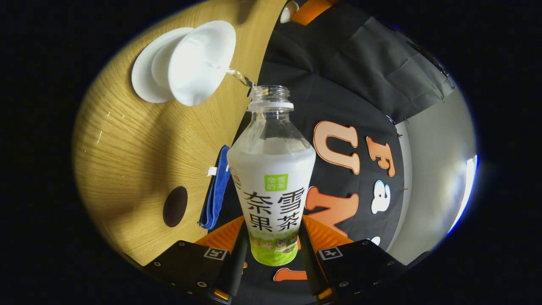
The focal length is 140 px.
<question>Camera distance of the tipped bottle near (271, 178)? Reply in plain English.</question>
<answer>The camera sees the tipped bottle near (271, 178) at a depth of 6.6 cm.</answer>
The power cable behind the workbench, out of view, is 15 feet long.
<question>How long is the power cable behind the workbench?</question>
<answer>15 feet</answer>
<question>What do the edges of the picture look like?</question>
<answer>The view is a rounded wide-angle image that fades to black around the edges.</answer>
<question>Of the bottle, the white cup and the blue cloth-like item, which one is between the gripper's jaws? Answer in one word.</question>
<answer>Bottle</answer>
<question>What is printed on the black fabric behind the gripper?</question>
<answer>It has large orange and white letters printed on it.</answer>
